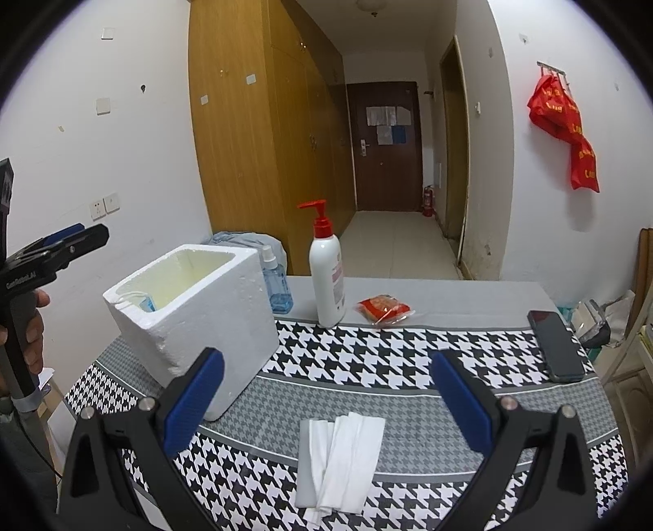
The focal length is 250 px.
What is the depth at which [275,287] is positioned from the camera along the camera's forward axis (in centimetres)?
43.2

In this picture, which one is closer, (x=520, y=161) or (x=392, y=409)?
(x=392, y=409)

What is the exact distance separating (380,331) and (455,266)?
1.977m

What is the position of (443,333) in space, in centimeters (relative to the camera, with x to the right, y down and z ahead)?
(18.2, 8.7, 35.8)

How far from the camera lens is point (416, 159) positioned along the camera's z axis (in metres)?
3.220

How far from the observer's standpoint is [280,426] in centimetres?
25.4

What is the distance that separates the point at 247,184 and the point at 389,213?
2678 mm

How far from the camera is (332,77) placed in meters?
2.247

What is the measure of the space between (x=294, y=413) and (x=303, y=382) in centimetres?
5.0

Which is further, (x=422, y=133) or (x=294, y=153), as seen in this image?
(x=422, y=133)

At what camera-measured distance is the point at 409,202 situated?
3.561m

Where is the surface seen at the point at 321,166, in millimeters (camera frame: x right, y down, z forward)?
(-47, -1003, 2094)

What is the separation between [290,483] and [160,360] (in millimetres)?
183

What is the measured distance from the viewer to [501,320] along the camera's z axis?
0.355 meters

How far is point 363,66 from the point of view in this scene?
2.669 metres

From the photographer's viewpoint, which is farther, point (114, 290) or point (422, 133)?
point (422, 133)

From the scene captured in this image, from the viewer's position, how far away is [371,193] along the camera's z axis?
365.8 cm

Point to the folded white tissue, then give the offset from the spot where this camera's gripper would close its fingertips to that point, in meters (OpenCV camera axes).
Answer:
[340,461], offset (0.012, 0.140, 0.064)
